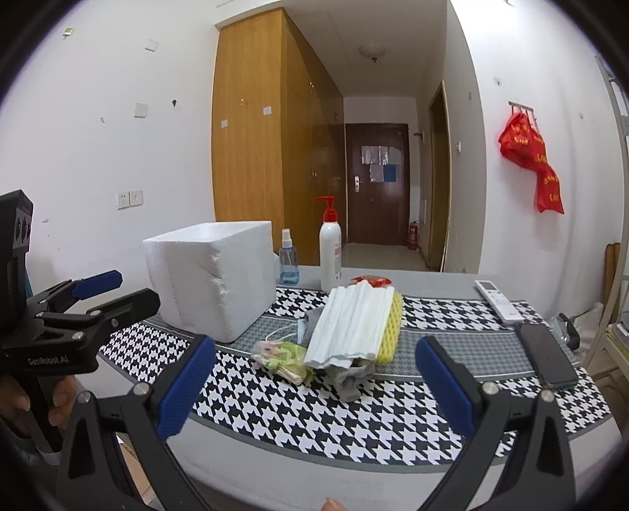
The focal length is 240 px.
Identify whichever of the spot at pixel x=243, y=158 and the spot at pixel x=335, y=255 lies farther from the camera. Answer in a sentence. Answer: From the camera's viewpoint, the farther of the spot at pixel x=243, y=158 and the spot at pixel x=335, y=255 is the spot at pixel x=243, y=158.
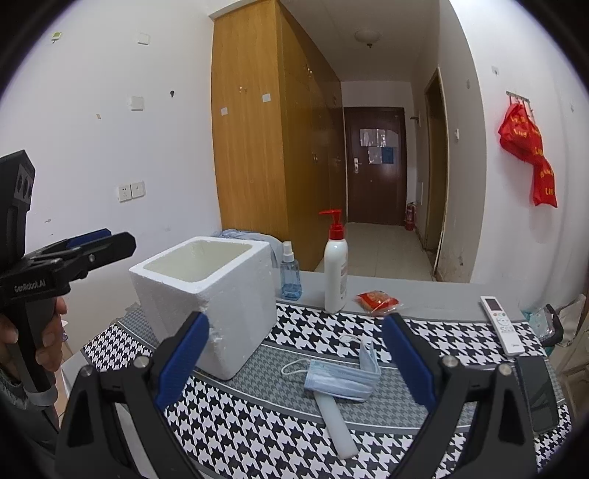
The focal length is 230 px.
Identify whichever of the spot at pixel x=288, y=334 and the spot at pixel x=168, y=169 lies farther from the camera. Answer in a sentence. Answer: From the camera's viewpoint, the farther of the spot at pixel x=288, y=334 and the spot at pixel x=168, y=169 is the spot at pixel x=168, y=169.
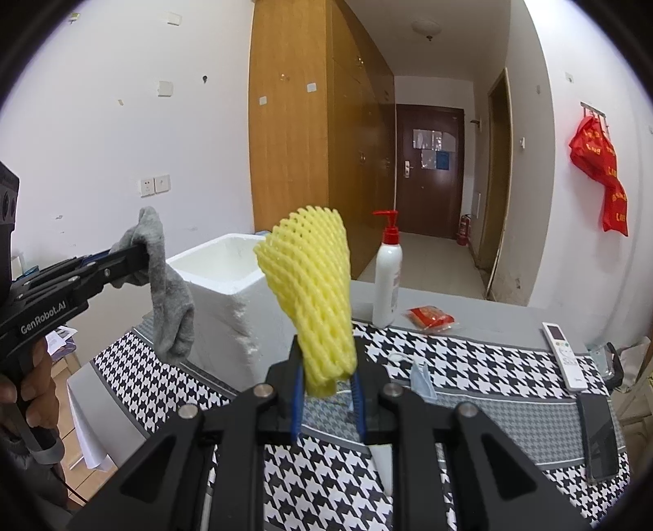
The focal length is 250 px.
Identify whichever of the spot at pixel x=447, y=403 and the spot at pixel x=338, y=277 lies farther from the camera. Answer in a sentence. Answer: From the camera's viewpoint, the farther of the spot at pixel x=447, y=403 and the spot at pixel x=338, y=277 is the spot at pixel x=447, y=403.
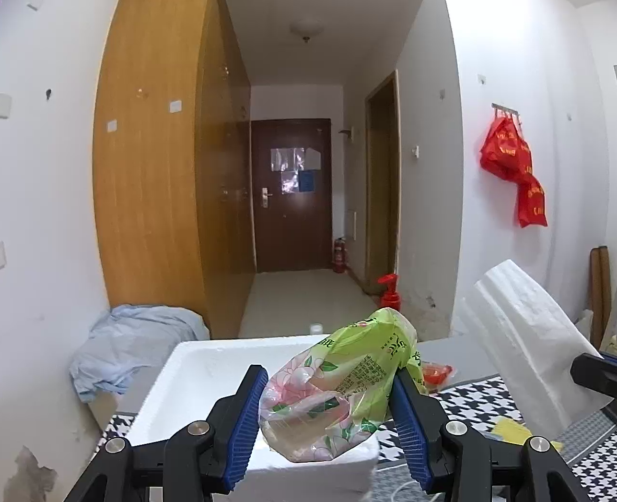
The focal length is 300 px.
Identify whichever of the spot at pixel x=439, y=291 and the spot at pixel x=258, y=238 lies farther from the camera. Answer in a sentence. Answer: From the camera's viewpoint, the farther of the spot at pixel x=439, y=291 and the spot at pixel x=258, y=238 is the spot at pixel x=258, y=238.
